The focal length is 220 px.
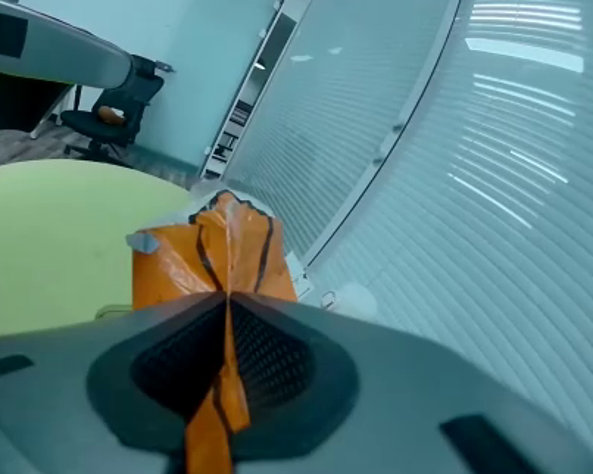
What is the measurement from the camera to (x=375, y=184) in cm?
56.6

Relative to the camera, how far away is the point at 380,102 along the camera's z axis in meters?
0.57

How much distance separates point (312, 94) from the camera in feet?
2.71

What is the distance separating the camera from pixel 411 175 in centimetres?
49.6

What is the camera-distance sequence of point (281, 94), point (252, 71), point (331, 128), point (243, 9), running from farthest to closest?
point (252, 71)
point (243, 9)
point (281, 94)
point (331, 128)

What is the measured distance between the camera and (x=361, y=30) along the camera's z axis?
0.62 m

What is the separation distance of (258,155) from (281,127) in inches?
8.49

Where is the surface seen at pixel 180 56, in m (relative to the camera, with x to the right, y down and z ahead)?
(-0.995, -1.652, 1.390)

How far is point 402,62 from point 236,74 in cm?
186.3

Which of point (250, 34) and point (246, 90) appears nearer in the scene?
point (250, 34)

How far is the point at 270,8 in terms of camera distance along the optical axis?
1.41m

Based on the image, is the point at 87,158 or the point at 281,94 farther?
the point at 87,158

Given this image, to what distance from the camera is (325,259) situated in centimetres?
65.9

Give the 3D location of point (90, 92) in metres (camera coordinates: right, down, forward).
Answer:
(-1.884, -1.302, 1.163)

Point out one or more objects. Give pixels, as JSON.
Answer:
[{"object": "orange tissue pack", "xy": [199, 252]}]

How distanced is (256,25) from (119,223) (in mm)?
2258

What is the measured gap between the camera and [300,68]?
0.93 metres

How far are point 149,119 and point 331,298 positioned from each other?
2.36 metres
